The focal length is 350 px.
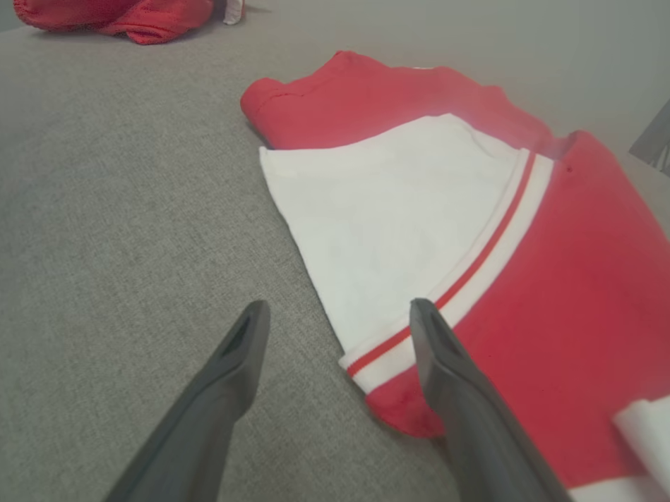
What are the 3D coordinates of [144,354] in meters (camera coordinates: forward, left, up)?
(0.131, 0.073, -0.039)

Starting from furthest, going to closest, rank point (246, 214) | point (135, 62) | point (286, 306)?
1. point (135, 62)
2. point (246, 214)
3. point (286, 306)

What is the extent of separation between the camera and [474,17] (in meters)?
0.574

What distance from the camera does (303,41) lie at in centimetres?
34.5

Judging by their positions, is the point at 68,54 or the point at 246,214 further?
the point at 68,54

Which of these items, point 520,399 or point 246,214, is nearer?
point 520,399

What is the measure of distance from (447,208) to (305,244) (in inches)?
2.74

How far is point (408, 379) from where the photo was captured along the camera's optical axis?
12.2 cm

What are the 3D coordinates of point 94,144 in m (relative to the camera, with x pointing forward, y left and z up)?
(0.199, 0.140, 0.062)

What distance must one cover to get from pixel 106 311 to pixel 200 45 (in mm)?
254

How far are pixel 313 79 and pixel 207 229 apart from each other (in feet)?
0.439

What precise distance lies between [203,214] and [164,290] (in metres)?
0.043

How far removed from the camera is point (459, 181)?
17.5 centimetres

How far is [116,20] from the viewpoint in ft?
0.938

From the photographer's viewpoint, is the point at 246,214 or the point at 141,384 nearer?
the point at 141,384

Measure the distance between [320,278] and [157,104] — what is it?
0.171m

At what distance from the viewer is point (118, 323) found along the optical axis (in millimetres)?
138

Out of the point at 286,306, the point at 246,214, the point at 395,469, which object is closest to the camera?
the point at 395,469

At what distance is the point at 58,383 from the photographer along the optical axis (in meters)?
0.124

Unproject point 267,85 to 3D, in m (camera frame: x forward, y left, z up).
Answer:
(0.217, 0.043, 0.103)

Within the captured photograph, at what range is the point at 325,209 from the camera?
17.0cm

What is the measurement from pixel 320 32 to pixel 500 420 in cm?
42.6

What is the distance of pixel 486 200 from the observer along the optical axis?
0.549ft
